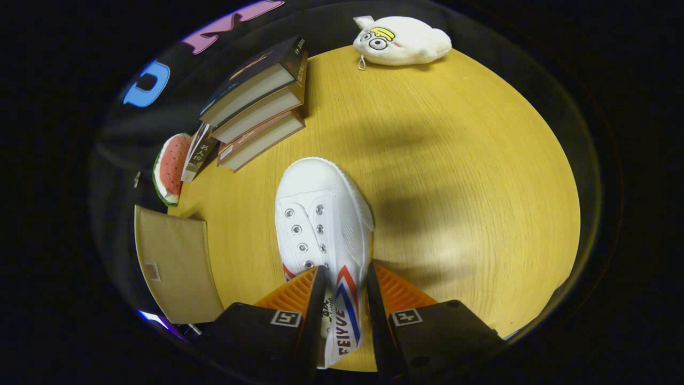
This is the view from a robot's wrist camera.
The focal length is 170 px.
Between pixel 424,303 and the yellow wooden table near 454,176, the nearer to the camera turns out to be pixel 424,303.
Looking through the camera, pixel 483,215 is about 13 cm away.
In camera coordinates, the white canvas shoe near 320,214 has a depth of 15 cm.
